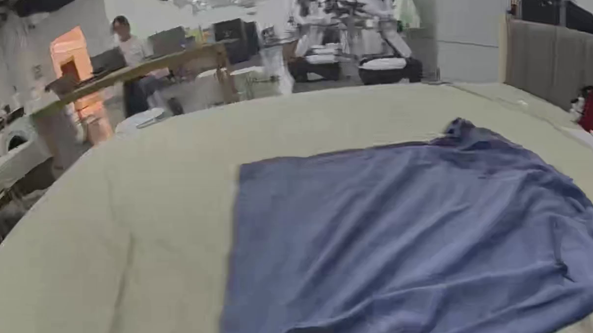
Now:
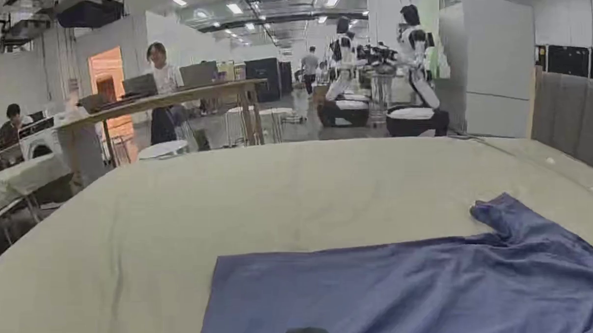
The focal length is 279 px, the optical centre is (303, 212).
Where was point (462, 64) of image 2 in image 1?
[431, 13]
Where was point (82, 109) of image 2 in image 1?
[51, 93]
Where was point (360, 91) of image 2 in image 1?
[329, 45]
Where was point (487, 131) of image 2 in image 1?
[459, 77]
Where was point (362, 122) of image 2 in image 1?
[334, 75]
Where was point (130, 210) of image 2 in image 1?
[124, 175]
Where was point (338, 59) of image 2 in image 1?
[305, 14]
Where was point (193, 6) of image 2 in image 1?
out of view
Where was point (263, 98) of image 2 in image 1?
[232, 60]
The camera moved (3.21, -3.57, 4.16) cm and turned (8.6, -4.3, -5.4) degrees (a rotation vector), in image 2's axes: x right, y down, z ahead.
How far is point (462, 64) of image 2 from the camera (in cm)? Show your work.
In image 1: (431, 13)
Lens distortion: too large to triangulate
Depth by eye ~ 262.9 cm
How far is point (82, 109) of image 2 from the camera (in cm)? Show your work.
In image 1: (51, 93)
Lens distortion: too large to triangulate
Depth by eye ~ 189.8 cm
